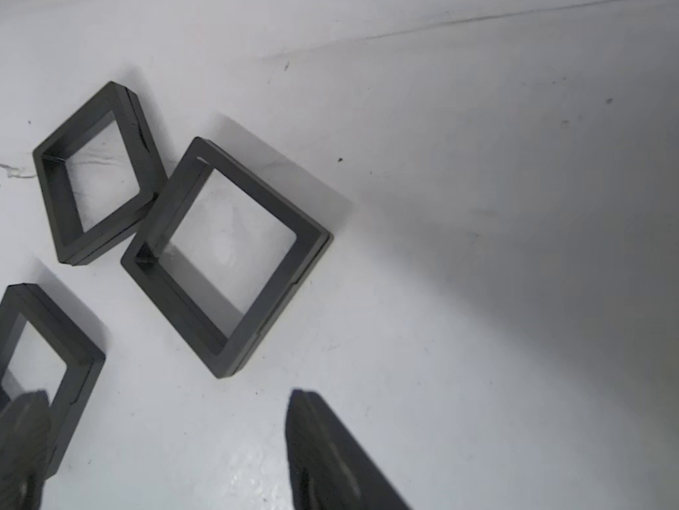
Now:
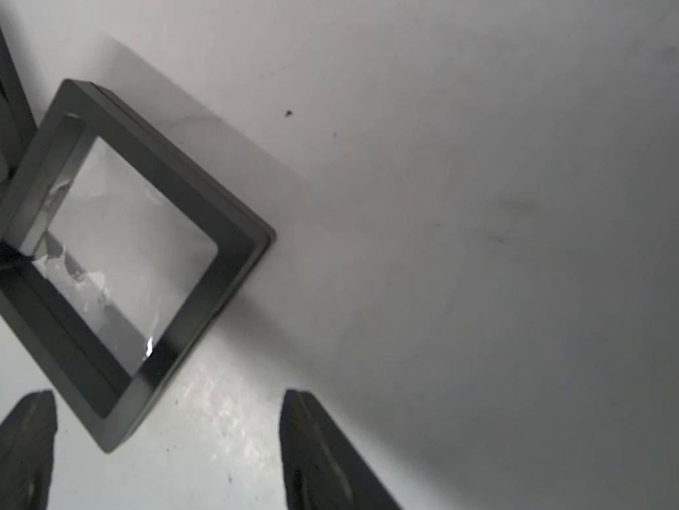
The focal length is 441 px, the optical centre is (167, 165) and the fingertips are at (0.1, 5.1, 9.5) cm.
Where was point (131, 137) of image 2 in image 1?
[240, 172]
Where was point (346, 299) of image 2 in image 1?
[381, 275]
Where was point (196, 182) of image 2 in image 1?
[283, 200]
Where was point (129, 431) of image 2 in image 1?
[232, 366]
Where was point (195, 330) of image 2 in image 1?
[278, 295]
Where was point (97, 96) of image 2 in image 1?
[216, 147]
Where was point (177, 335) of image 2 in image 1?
[265, 301]
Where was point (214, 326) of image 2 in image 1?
[293, 291]
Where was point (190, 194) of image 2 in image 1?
[281, 207]
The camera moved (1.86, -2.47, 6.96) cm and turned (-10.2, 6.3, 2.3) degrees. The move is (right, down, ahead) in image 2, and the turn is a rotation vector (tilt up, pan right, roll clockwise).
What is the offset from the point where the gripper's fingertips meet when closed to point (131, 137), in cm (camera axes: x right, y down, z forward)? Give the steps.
Match in image 1: (240, 172)
Lens distortion: small
Without the rotation = (240, 172) rotated by (10.2, -6.3, -2.3) degrees = (190, 91)
Parallax in x = 190 − 131 = 59 px
Pixels from centre = 190 − 167 = 23 px
Depth = (focal length × move right − pixels from centre × move ahead) / parallax = (441 × 1.86 − 23 × 6.96) / 59 = (820.26 − 160.08) / 59 = 660.18 / 59 = 11.2 cm
Right of the camera = (x − centre x) × depth / focal length = (131 − 167) × 11.2 / 441 = -0.9 cm
Down from the camera = (y − centre y) × depth / focal length = (137 − 165) × 11.2 / 441 = -0.7 cm
Offset = (right, down, depth) − fingertips = (-0.9, -0.7, 11.2) − (0.1, 5.1, 9.5) = (-1.0, -5.8, 1.7) cm
If I closed now, would that point be between the fingertips? no
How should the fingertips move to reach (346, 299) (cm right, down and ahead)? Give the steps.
Match in image 1: (381, 275)
Lens distortion: small
Without the rotation = (381, 275) rotated by (10.2, -6.3, -2.3) degrees = (322, 184)
Parallax in y = 184 − 299 = -115 px
Pixels from centre = 184 − 165 = 19 px
Depth = (focal length × move down − pixels from centre × move ahead) / parallax = (441 × (-2.47) − 19 × 6.96) / (-115) = (-1089.27 − 132.24) / (-115) = -1221.51 / (-115) = 10.6 cm
Right of the camera ≈ 4.3 cm
Down from the camera ≈ 3.0 cm
Offset = (right, down, depth) − fingertips = (4.3, 3.0, 10.6) − (0.1, 5.1, 9.5) = (4.2, -2.1, 1.1) cm
If I closed now, would that point be between the fingertips? no
